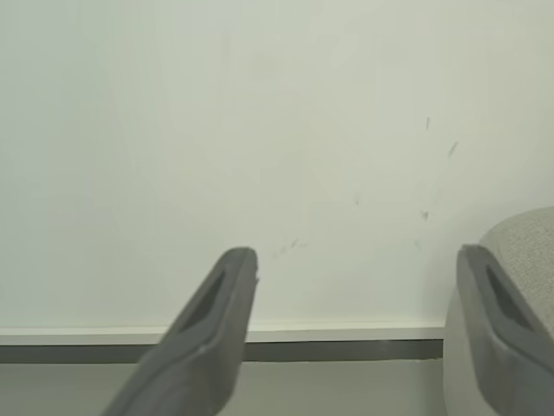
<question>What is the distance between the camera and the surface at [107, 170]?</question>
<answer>The surface at [107, 170] sits about 689 millimetres away.</answer>
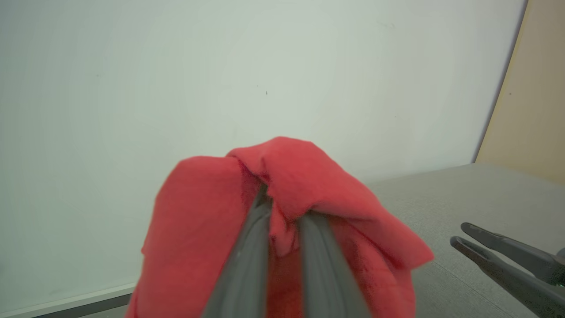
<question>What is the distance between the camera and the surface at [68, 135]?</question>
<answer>The surface at [68, 135] sits about 410 millimetres away.</answer>
